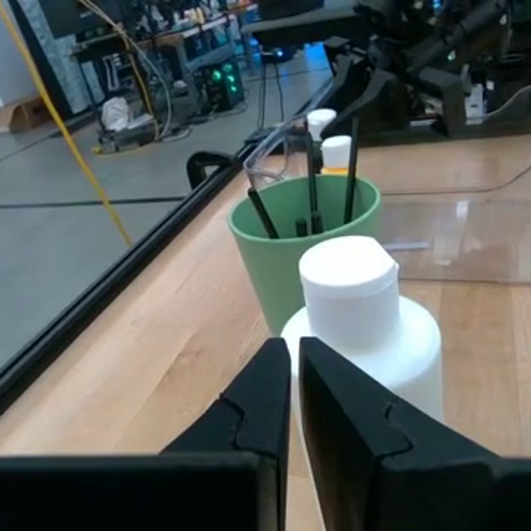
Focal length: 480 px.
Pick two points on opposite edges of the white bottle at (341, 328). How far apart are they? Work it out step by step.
Actual size ≈ 4.8 cm
Endpoints: (285, 328), (438, 328)
Apparent size = 438 − 285 = 153 px
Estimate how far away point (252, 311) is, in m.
0.406
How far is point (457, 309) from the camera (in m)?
0.351
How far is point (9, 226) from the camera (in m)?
3.387
